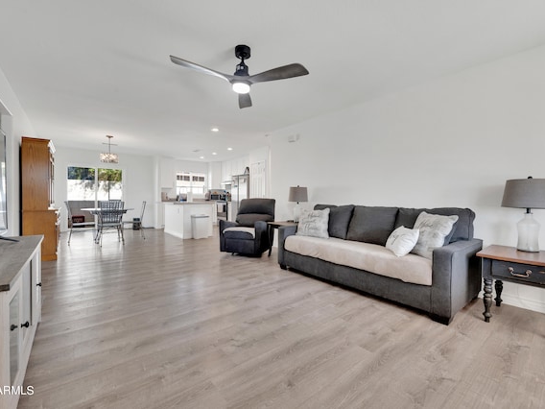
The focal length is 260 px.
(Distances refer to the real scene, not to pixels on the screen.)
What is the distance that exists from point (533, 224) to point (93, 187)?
994 centimetres

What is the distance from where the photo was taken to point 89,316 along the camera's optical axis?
2.34 m

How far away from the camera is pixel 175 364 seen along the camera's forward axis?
5.54 ft

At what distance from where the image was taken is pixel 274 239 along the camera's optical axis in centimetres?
554

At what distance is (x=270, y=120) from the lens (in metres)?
4.87

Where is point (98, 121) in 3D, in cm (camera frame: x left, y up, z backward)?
(332, 158, -498)

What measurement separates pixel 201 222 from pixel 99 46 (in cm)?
477

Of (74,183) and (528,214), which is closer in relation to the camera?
(528,214)

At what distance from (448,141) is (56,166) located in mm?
9528

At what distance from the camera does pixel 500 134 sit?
2717 millimetres

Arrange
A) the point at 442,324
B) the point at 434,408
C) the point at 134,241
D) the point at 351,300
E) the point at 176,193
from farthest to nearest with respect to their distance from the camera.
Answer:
1. the point at 176,193
2. the point at 134,241
3. the point at 351,300
4. the point at 442,324
5. the point at 434,408

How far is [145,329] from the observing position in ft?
6.95

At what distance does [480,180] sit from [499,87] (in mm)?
974

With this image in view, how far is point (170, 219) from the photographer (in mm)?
7683

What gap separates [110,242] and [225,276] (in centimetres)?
410

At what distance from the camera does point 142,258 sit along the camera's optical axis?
4.51 m

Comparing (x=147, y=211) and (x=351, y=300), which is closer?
(x=351, y=300)

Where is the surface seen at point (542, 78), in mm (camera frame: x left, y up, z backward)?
(-2577, 1204, -2494)

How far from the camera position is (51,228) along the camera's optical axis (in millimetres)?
4261

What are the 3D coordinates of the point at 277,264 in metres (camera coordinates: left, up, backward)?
(-0.08, -0.96, -4.17)

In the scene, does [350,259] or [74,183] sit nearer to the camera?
[350,259]

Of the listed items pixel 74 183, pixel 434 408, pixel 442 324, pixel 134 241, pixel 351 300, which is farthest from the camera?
pixel 74 183

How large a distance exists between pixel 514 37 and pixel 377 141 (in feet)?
5.52
